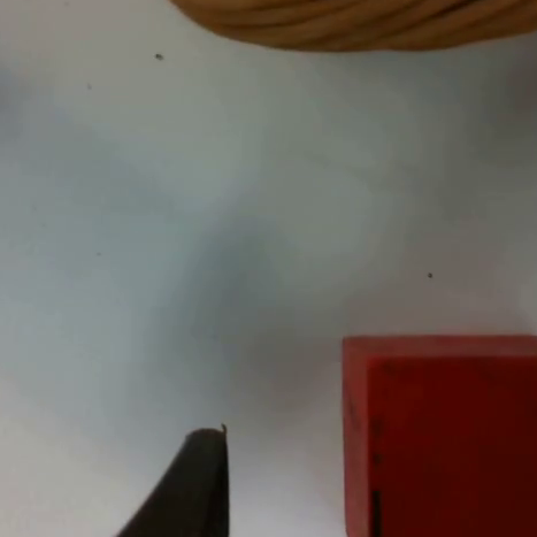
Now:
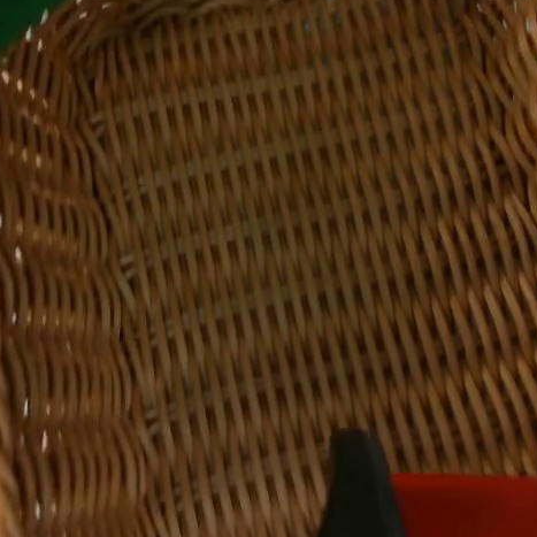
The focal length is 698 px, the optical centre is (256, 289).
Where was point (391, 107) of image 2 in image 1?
out of view
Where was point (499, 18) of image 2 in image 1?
out of view
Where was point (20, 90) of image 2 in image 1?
out of view
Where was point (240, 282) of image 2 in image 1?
out of view
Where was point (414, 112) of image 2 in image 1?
out of view
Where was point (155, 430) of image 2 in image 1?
out of view
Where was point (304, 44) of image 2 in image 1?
out of view
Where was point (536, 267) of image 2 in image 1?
out of view
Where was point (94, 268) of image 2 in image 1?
out of view
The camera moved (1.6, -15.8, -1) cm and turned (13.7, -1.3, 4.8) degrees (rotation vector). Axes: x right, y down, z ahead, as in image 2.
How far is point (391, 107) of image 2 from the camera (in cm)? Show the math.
In image 1: out of view, so can't triangulate
Depth by eye ≈ 23.0 cm
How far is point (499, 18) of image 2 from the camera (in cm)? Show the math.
In image 1: out of view, so can't triangulate
Depth by eye ≈ 22.7 cm
